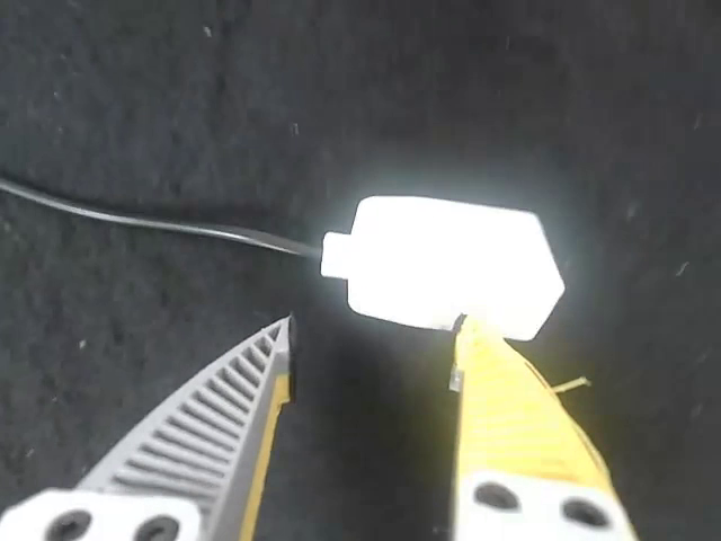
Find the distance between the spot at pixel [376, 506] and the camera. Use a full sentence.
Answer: In camera coordinates, the spot at pixel [376, 506] has a depth of 0.146m.
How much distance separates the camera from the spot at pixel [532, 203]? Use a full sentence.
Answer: The distance between the camera and the spot at pixel [532, 203] comes out to 0.160m.
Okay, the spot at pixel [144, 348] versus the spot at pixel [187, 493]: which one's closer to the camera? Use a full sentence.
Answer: Depth-wise, of the spot at pixel [144, 348] and the spot at pixel [187, 493], the nearer is the spot at pixel [187, 493].
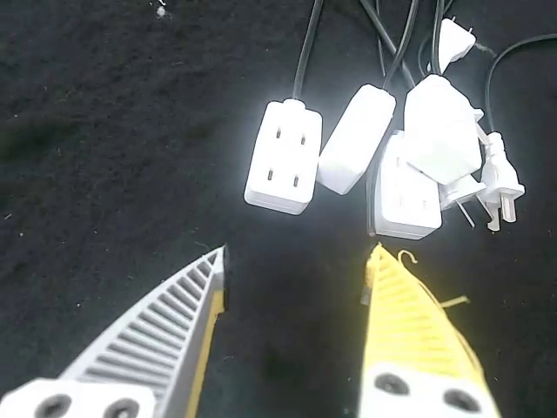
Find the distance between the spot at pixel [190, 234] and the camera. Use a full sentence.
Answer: In camera coordinates, the spot at pixel [190, 234] has a depth of 0.181m.
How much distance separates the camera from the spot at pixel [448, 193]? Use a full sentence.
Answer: The distance between the camera and the spot at pixel [448, 193] comes out to 0.199m.
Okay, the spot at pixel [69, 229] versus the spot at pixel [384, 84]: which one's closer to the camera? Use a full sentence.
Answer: Depth-wise, of the spot at pixel [69, 229] and the spot at pixel [384, 84], the nearer is the spot at pixel [69, 229].
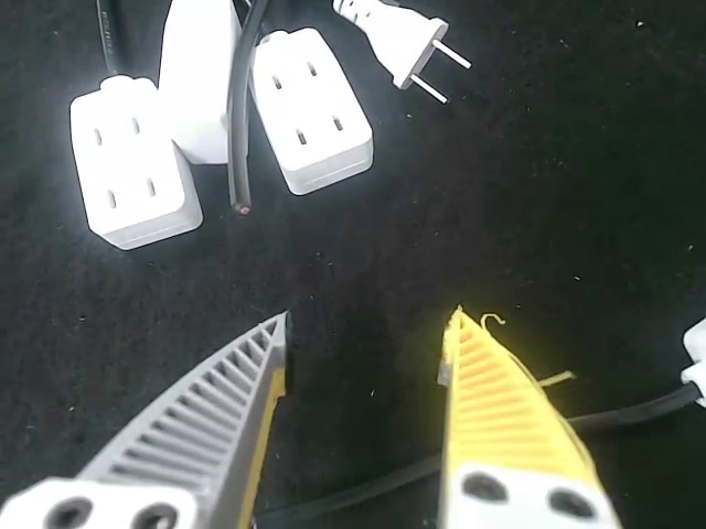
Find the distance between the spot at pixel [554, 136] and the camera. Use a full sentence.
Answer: In camera coordinates, the spot at pixel [554, 136] has a depth of 0.173m.
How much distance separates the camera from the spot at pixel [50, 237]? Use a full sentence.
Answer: The distance between the camera and the spot at pixel [50, 237] comes out to 0.169m.
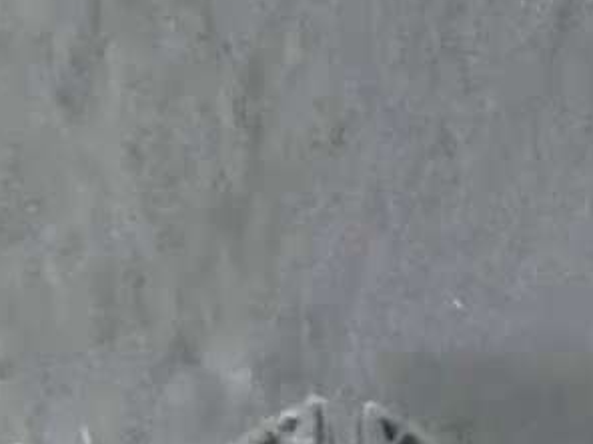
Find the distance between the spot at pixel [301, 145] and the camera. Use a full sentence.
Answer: In camera coordinates, the spot at pixel [301, 145] has a depth of 0.147m.
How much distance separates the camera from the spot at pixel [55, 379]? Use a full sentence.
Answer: The distance between the camera and the spot at pixel [55, 379] comes out to 0.147m.
